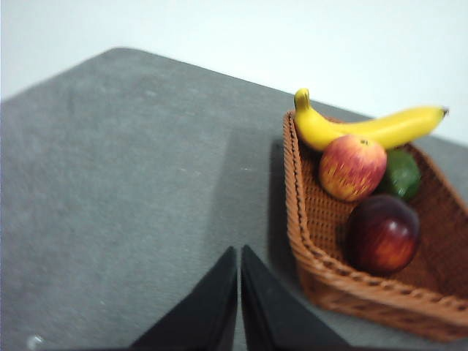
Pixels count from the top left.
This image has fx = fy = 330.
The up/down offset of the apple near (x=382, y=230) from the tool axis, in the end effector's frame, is 65 mm down.
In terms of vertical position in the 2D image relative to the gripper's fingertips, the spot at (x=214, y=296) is further down.
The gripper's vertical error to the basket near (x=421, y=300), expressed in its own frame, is 80 mm down.
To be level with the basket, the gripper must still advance 69 mm.
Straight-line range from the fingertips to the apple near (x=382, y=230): 188 mm.
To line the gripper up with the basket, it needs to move 117 mm right.
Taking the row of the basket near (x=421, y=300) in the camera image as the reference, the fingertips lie above it.
